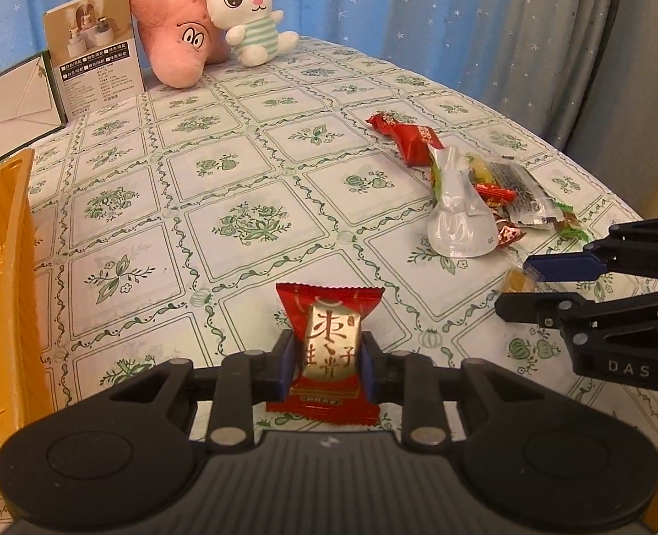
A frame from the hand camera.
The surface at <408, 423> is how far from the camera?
6.5 cm
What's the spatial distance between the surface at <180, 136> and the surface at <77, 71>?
24.0 cm
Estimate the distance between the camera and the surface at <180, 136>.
29.4 cm
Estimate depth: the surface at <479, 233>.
20.3 cm
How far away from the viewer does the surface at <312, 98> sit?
35.2 cm
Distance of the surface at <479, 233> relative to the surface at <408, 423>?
16.8 cm
